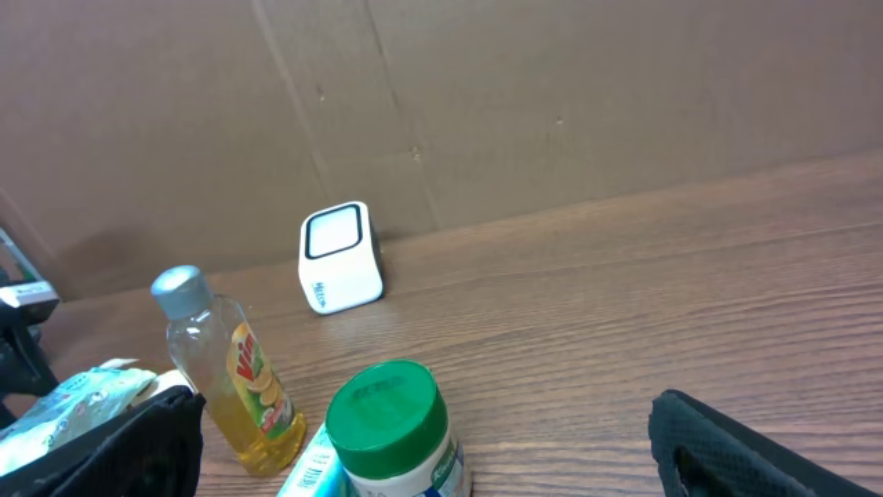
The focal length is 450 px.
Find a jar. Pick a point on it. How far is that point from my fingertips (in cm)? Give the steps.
Where the fingertips would meet: at (436, 411), depth ~ 9.5 cm
Jar: at (396, 443), depth ~ 22.5 cm
Ahead = object depth - fingertip depth = 22.5 - 9.5 = 13.0 cm
Right of the fingertips ~ -2.0 cm
Down from the fingertips ~ 6.4 cm
Distance = sqrt(ahead**2 + right**2 + down**2) = sqrt(13.0**2 + (-2.0)**2 + 6.4**2) = 14.6 cm
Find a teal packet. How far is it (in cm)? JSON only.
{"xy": [320, 461], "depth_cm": 26.8}
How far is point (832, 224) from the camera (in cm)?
41.4
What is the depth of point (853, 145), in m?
0.523
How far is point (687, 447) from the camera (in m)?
0.082
